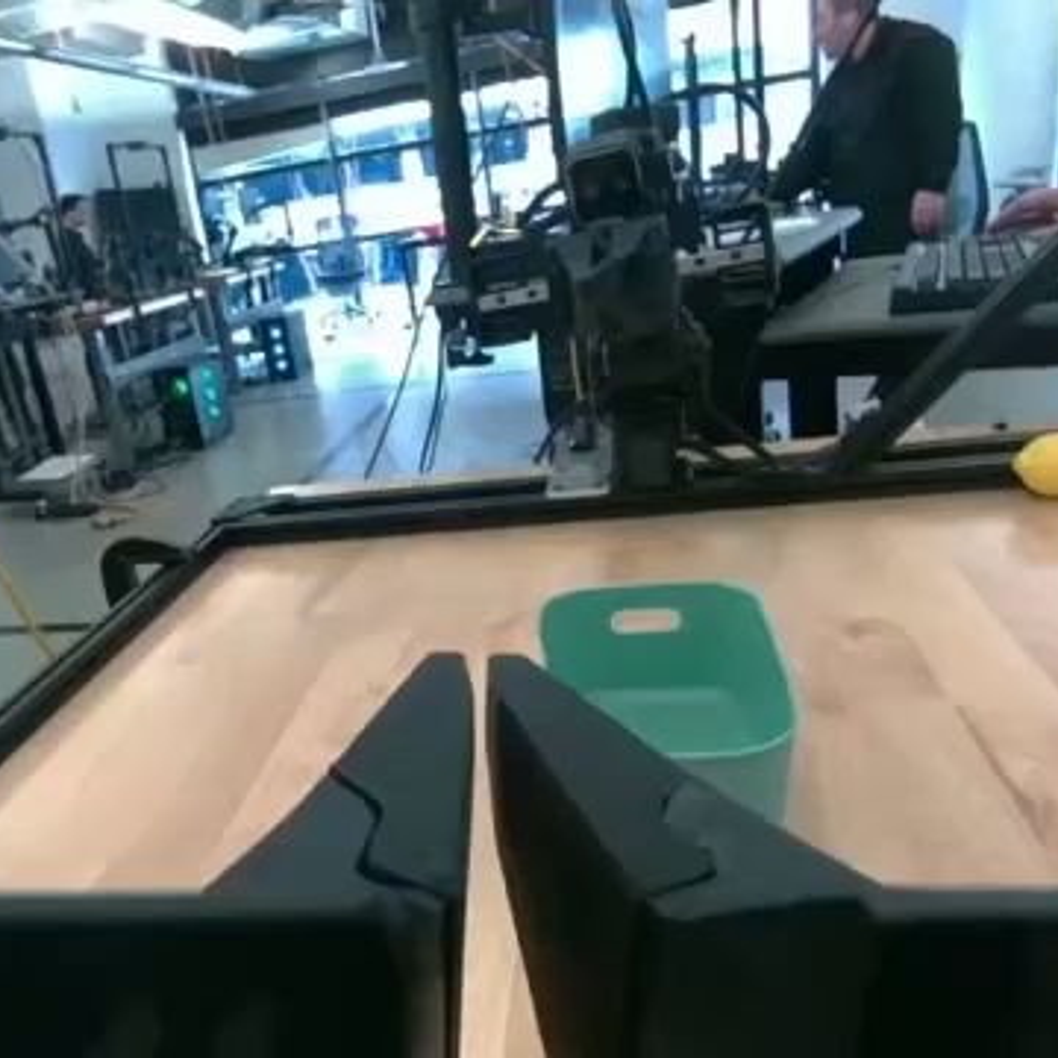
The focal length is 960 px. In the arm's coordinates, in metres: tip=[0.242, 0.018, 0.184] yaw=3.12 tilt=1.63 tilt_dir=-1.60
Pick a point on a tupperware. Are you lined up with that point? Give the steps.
Tupperware: at (668, 683)
Going straight down, the gripper lands: below the image
Error right in the image ≈ 0.098 m
Error up in the image ≈ 0.331 m
Image right, in the arm's axes = (cos(yaw), sin(yaw)) = (cos(3.12), sin(3.12)) = (-1.000, 0.022)
Image up, in the arm's axes = (-sin(yaw), cos(yaw)) = (-0.022, -1.000)
Move = error right × image right + error up × image up = 0.098 × (-1.000, 0.022) + 0.331 × (-0.022, -1.000) = (-0.105, -0.329) m
Goal = tip + move = (0.242, 0.018) + (-0.105, -0.329) = (0.137, -0.311) m
Distance to move = √((-0.105)² + (-0.329)²) = 0.345 m
Lined up (within 0.02 m)? 0.345 ≥ 0.02, so no
